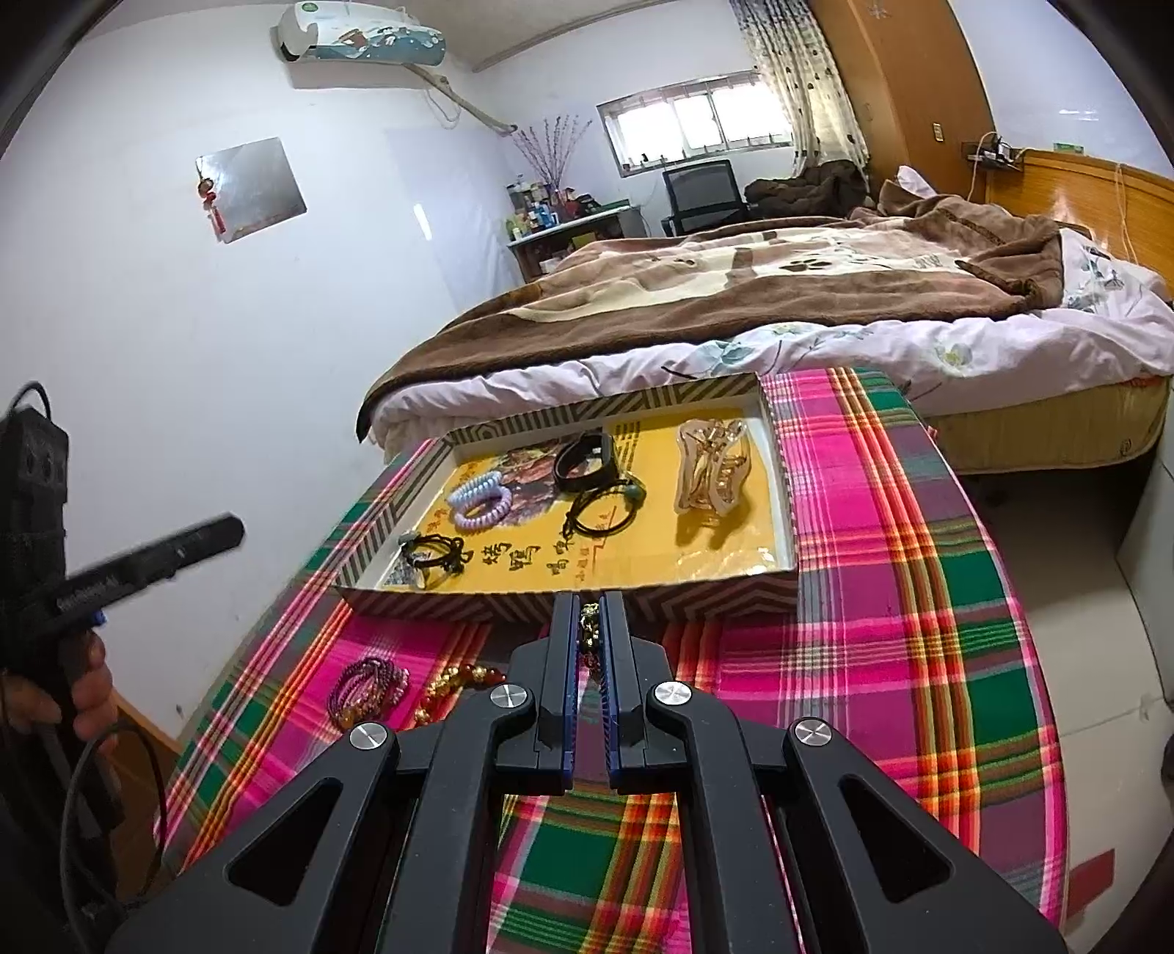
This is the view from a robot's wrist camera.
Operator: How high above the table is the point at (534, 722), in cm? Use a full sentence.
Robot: Relative to the table, the height of the point at (534, 722) is 13.0 centimeters.
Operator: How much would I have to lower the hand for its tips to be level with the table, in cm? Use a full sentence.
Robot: To bring its tips level with the table, the hand must descend 10.0 centimeters.
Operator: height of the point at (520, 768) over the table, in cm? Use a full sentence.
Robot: The point at (520, 768) is 13.3 centimeters above the table.
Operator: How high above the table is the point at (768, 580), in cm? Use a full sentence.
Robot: The point at (768, 580) is 3.1 centimeters above the table.
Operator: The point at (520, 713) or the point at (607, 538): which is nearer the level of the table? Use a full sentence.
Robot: The one that's lower is the point at (607, 538).
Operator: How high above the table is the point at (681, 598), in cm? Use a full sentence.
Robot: The point at (681, 598) is 2.3 centimeters above the table.
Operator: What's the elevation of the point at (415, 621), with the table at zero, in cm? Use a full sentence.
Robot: Relative to the table, the height of the point at (415, 621) is 0.0 centimeters.
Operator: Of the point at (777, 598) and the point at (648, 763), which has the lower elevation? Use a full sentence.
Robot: The one that's lower is the point at (777, 598).
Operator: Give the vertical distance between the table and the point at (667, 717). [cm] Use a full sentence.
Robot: Relative to the table, the height of the point at (667, 717) is 12.6 centimeters.
